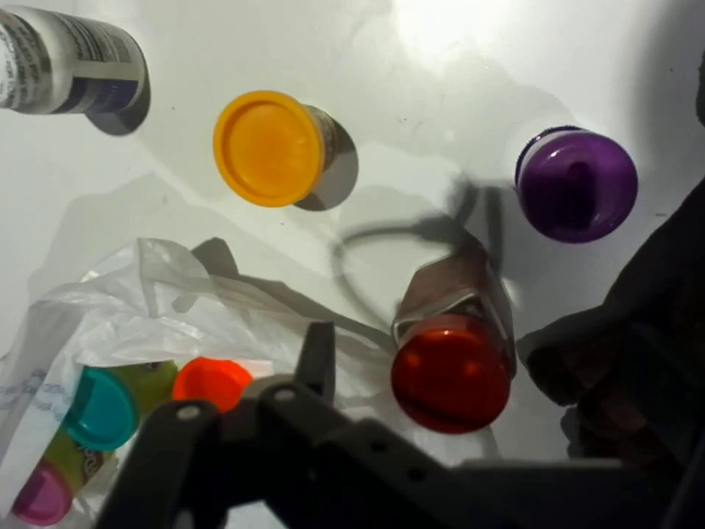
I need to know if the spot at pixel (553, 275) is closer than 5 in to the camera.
no
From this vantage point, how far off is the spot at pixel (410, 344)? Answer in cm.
about 19.1 cm
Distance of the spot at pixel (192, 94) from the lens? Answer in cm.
about 30.2 cm
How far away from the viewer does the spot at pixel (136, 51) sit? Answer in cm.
about 29.6 cm
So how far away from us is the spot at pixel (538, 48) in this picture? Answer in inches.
about 9.9 in
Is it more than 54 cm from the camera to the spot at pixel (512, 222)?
no
